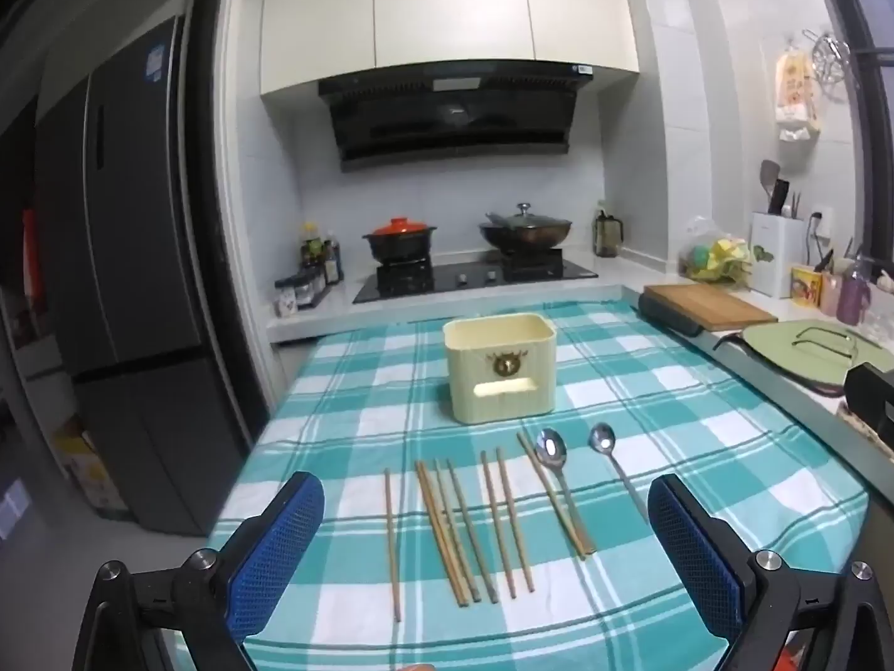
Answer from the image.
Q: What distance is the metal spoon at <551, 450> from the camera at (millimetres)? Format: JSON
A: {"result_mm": 481}
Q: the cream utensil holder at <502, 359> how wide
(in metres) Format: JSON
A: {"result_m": 0.154}
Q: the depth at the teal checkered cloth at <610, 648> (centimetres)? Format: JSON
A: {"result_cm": 24.3}
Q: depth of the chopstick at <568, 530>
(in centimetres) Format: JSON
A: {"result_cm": 37.0}
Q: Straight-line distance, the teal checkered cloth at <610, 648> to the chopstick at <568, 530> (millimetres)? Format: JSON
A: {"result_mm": 142}
